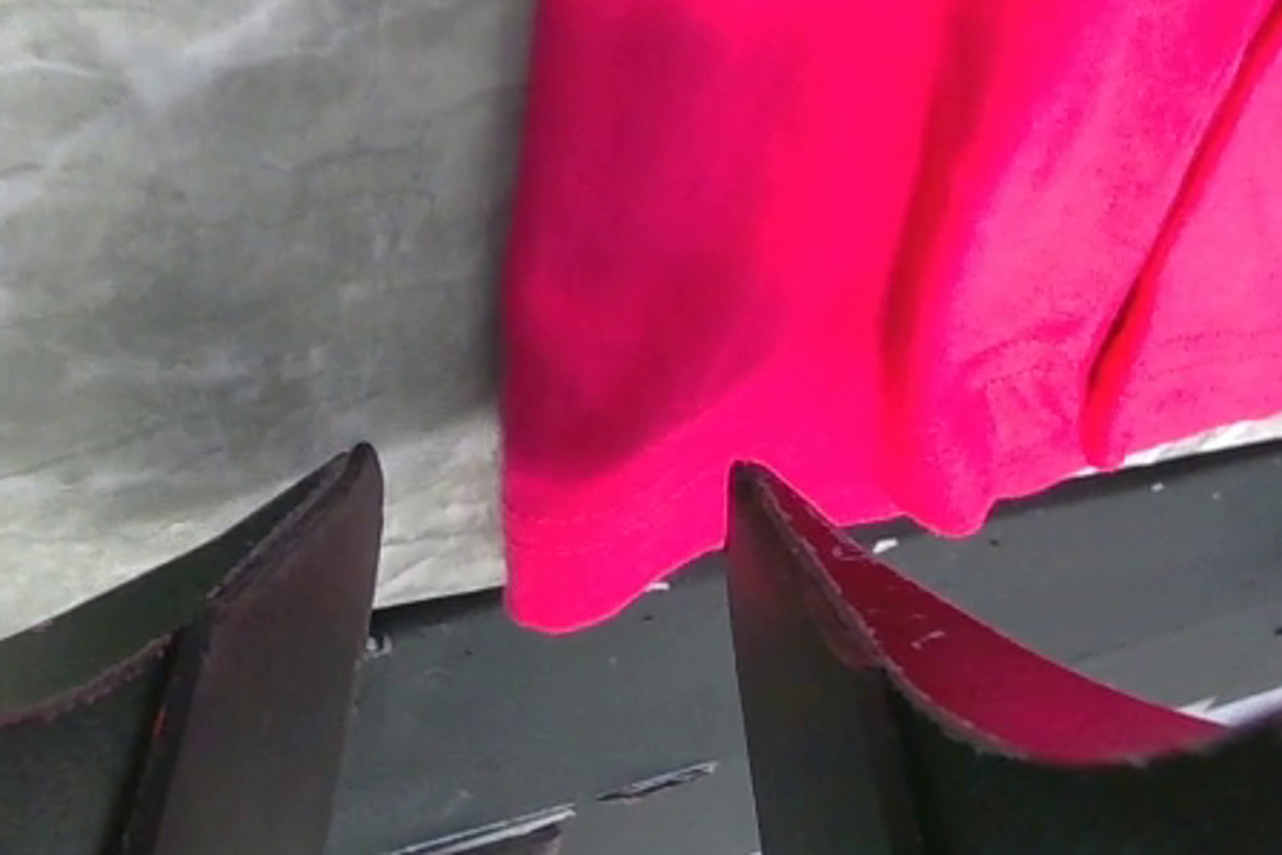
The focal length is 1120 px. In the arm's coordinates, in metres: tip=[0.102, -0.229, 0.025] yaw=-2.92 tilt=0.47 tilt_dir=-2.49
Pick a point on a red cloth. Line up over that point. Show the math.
Red cloth: pixel (1028, 24)
Going straight down, the gripper lands at: (524, 437)
Error right in the picture ≈ 0.065 m
Error up in the picture ≈ 0.052 m
Picture right, in the arm's axes = (cos(yaw), sin(yaw)) = (cos(-2.92), sin(-2.92)) = (-0.976, -0.220)
Picture up, in the arm's axes = (-sin(yaw), cos(yaw)) = (0.220, -0.976)
Move = error right × picture right + error up × picture up = 0.065 × (-0.976, -0.220) + 0.052 × (0.220, -0.976) = (-0.052, -0.065) m
New position = tip + move = (0.102, -0.229) + (-0.052, -0.065) = (0.050, -0.294) m
Length of the move = √((-0.052)² + (-0.065)²) = 0.083 m
Lined up to begin with (within 0.02 m)? 0.083 ≥ 0.02, so no
